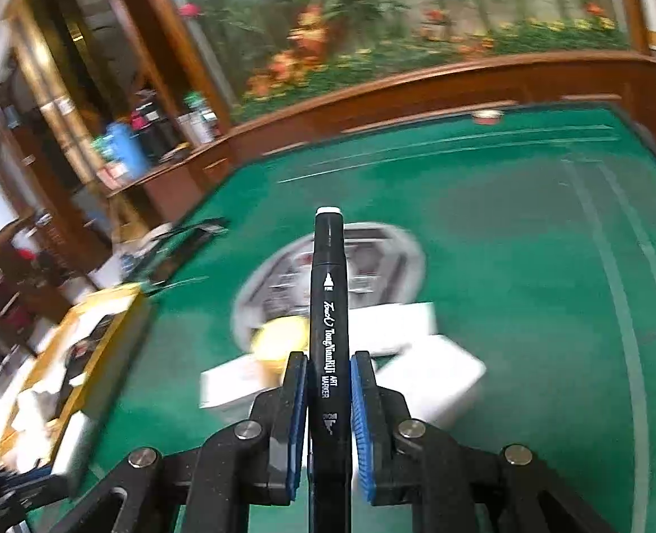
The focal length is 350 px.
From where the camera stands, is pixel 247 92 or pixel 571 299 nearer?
pixel 571 299

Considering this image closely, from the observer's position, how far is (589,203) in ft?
0.88

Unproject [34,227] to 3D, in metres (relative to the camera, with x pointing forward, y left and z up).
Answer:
(3.321, 3.850, 0.528)

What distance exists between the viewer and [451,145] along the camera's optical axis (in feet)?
1.52

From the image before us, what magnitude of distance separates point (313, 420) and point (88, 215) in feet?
13.16

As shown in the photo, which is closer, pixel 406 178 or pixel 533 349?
pixel 533 349

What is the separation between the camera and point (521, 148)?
388mm

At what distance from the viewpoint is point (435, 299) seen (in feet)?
0.86

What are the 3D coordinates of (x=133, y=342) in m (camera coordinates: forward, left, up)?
(0.375, 0.241, -0.093)

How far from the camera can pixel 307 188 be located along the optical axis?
1.731 feet

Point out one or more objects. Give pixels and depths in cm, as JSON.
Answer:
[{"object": "boxes", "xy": [443, 371], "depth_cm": 18.6}, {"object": "black marker", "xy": [329, 343], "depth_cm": 11.8}]

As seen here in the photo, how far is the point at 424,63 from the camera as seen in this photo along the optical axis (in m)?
1.08

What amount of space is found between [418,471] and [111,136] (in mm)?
2107

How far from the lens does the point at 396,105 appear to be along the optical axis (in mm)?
1161

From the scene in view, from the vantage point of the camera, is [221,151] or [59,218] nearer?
[221,151]

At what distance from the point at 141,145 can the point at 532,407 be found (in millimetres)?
1987

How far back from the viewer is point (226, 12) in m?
1.15

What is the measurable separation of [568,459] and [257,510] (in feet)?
0.61
